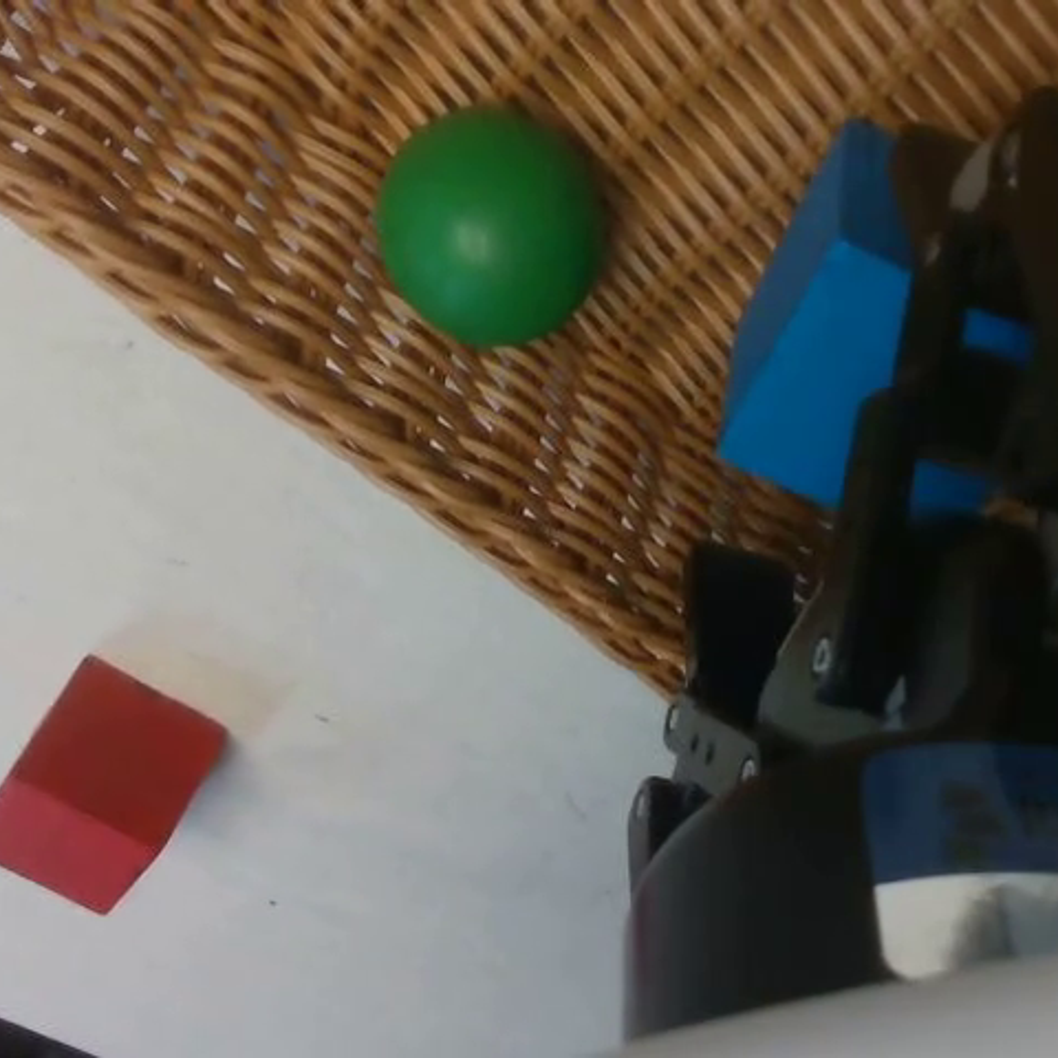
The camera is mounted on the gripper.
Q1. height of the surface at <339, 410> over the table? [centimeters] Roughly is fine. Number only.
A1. 7

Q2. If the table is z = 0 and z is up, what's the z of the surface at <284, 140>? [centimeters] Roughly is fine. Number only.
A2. 3

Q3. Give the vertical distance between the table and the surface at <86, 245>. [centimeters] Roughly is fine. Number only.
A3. 7

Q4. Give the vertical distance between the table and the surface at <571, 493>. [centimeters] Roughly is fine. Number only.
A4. 5

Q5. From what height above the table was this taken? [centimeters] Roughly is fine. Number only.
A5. 27

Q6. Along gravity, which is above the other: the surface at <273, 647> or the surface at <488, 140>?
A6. surface at <488, 140>

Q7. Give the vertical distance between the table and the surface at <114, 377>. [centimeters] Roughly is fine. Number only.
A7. 0

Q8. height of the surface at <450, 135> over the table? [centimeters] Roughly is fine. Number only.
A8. 4

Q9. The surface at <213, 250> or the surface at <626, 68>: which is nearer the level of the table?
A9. surface at <626, 68>

